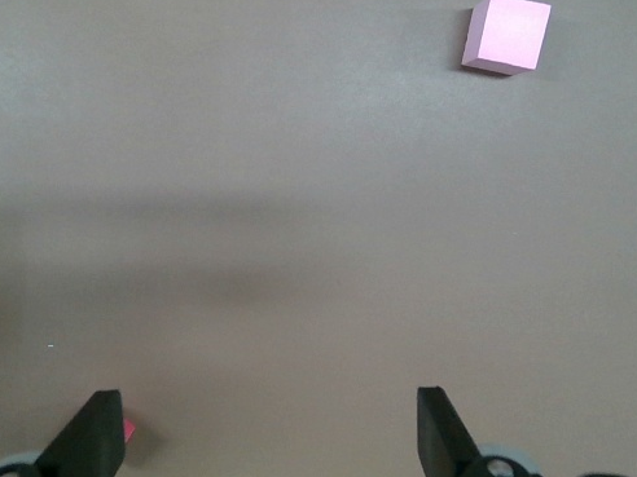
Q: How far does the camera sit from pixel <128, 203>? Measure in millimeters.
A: 574
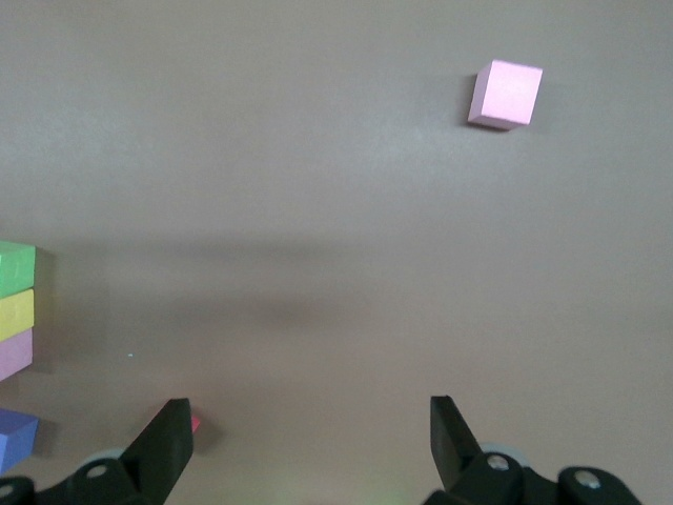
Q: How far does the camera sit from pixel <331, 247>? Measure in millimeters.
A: 568
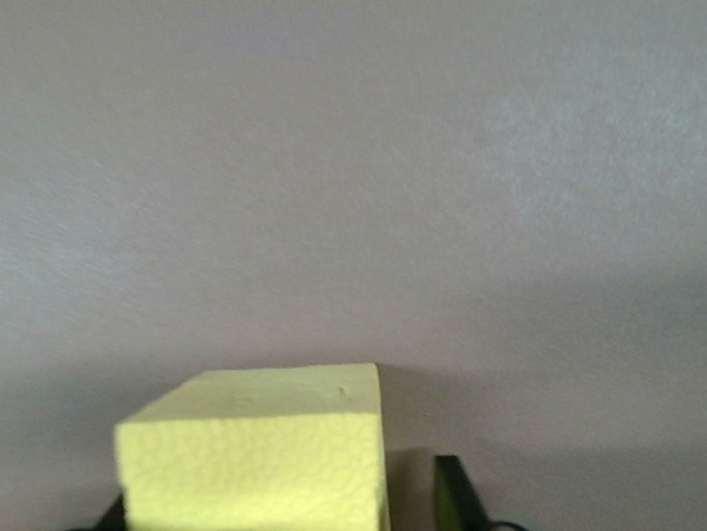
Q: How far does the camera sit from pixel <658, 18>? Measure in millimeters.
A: 166
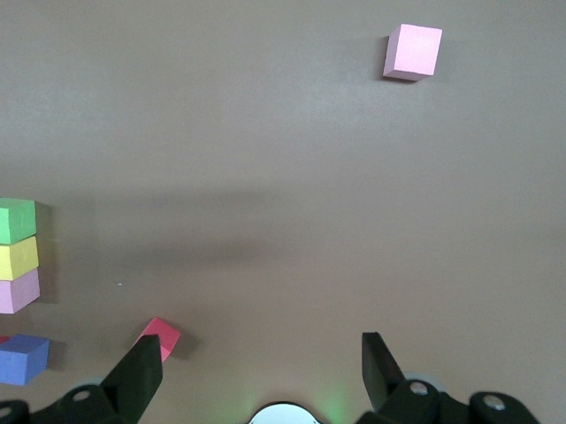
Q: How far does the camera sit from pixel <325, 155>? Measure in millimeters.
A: 574
